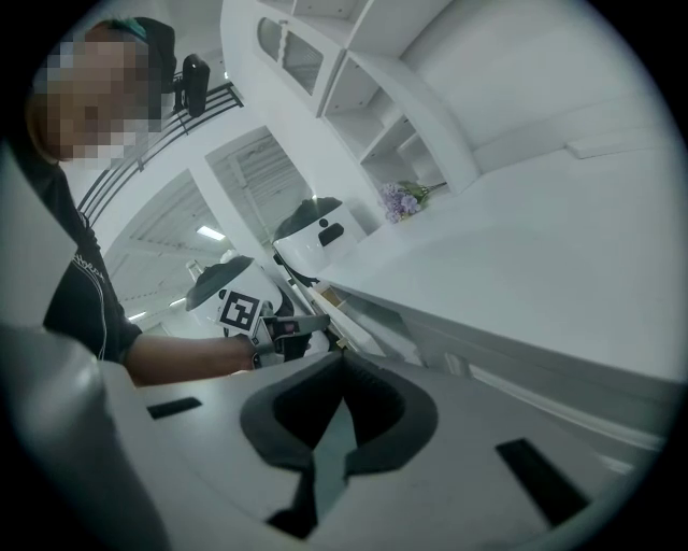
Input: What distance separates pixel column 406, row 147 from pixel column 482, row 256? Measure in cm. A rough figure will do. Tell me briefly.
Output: Close to 69 centimetres.
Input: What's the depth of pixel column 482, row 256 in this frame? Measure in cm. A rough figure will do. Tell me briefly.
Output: The depth is 11 centimetres.
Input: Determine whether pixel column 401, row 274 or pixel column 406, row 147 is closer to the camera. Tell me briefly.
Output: Should be pixel column 401, row 274.
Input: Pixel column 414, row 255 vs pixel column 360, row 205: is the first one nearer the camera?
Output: yes
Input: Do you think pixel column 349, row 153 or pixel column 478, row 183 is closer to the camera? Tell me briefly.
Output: Pixel column 478, row 183, by the look of it.
